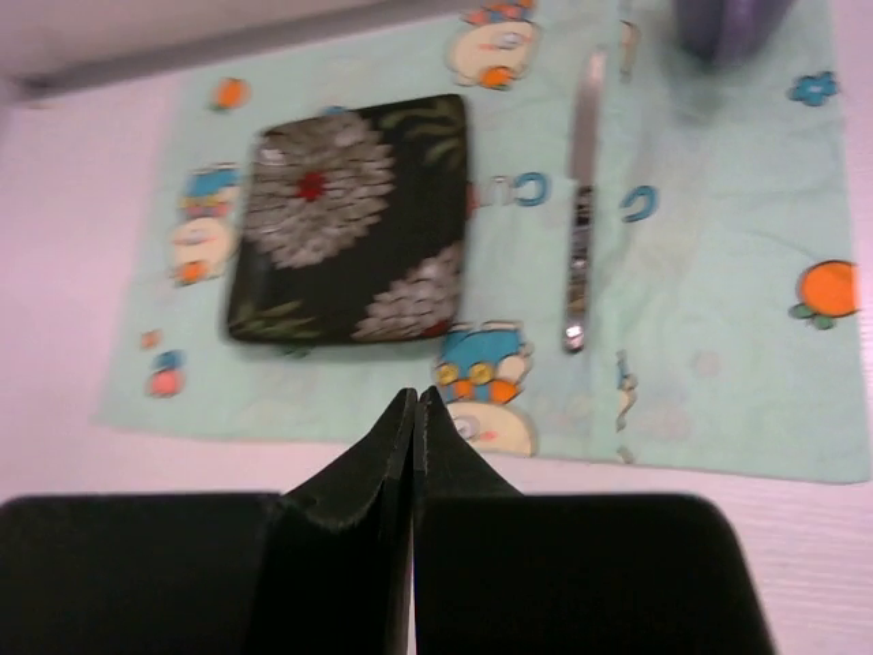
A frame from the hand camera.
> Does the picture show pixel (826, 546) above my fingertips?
No.
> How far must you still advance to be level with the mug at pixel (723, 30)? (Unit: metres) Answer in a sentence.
To be level with the mug at pixel (723, 30), the gripper must still advance 0.268 metres.
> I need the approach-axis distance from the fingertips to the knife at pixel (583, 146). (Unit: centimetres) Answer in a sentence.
Only counting the approach direction, the knife at pixel (583, 146) is forward of the fingertip plane by 26.0 centimetres.
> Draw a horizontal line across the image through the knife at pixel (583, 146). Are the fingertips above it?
No.
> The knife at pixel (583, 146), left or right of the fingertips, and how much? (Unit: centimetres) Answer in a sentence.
The left/right gap between the gripper fingers and the knife at pixel (583, 146) measures 10.8 centimetres to the right.
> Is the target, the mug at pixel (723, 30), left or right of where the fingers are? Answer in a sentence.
To center on the mug at pixel (723, 30), the arm must translate right.
